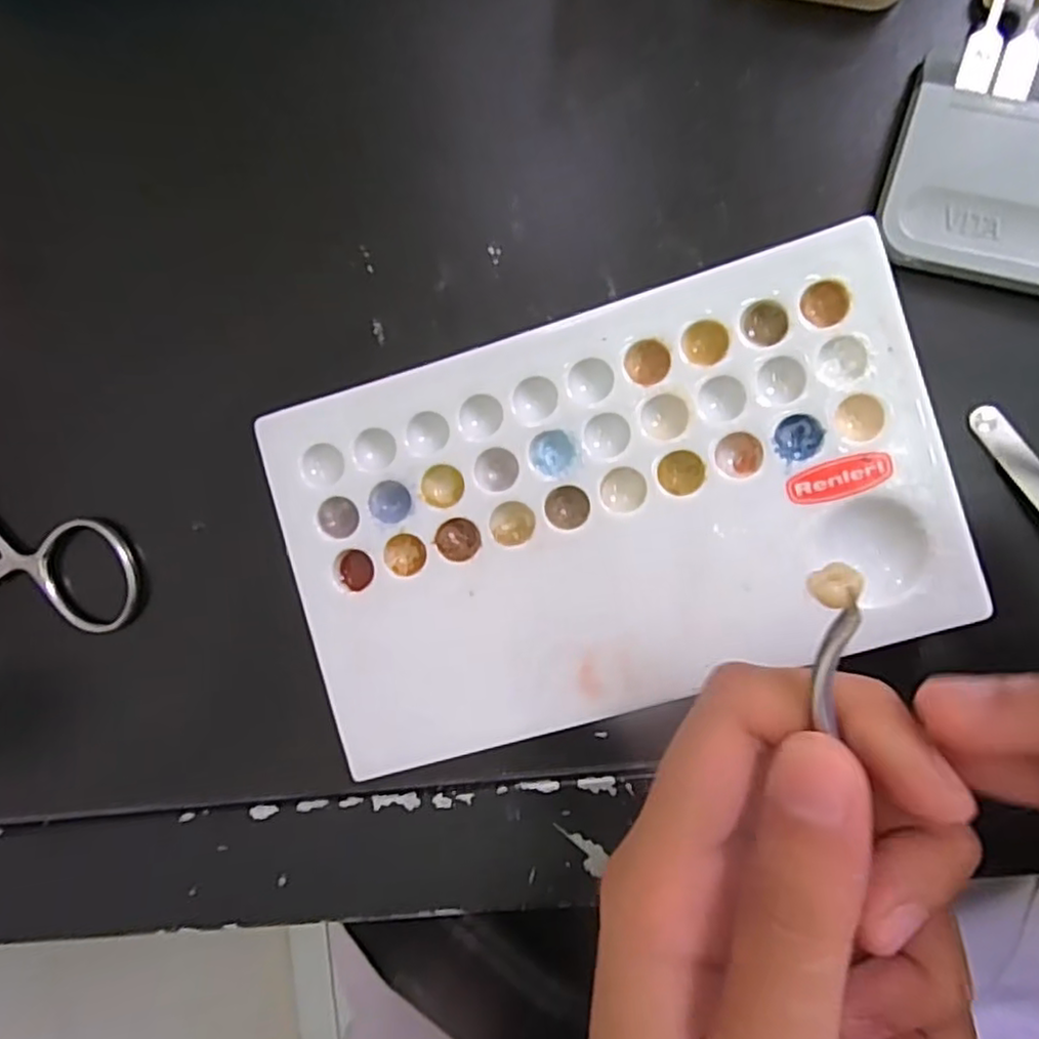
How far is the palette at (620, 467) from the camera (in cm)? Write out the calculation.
Edges: (304, 606), (936, 415)
Physical size: about 15.8 cm
Size in the image = sqrt((936 - 304)^2 + (606 - 415)^2) = 660 px
Focal length: about 680 px
Distance = focal length * physical size / size in the image = 680 * 15.8 / 660 = 16.3 cm
